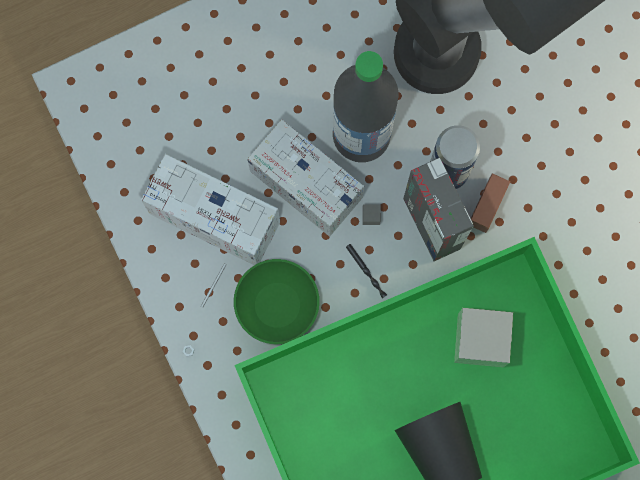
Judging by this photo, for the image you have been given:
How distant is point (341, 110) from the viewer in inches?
64.48

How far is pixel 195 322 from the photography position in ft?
5.86

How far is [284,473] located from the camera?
1677mm

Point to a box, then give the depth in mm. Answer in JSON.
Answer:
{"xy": [211, 210], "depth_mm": 1718}

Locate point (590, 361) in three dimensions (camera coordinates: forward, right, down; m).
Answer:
(1.700, 0.327, 0.147)

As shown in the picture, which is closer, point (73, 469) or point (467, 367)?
point (467, 367)

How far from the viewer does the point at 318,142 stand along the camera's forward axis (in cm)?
182.7

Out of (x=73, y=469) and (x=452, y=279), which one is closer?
(x=452, y=279)

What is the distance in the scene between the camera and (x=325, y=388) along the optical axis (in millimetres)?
1767

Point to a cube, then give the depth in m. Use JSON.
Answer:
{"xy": [371, 214], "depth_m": 1.787}

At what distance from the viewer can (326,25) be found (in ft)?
6.09

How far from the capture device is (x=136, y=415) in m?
2.50

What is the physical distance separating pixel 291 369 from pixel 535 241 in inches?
13.55

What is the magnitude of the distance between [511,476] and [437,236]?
32.1 cm

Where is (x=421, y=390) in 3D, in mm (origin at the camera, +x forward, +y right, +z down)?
(1766, 128, 189)

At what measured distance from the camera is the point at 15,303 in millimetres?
2531

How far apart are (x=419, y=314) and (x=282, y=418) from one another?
8.55 inches

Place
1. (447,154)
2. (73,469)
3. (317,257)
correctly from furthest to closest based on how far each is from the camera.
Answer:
1. (73,469)
2. (317,257)
3. (447,154)

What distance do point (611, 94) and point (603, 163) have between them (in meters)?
0.09
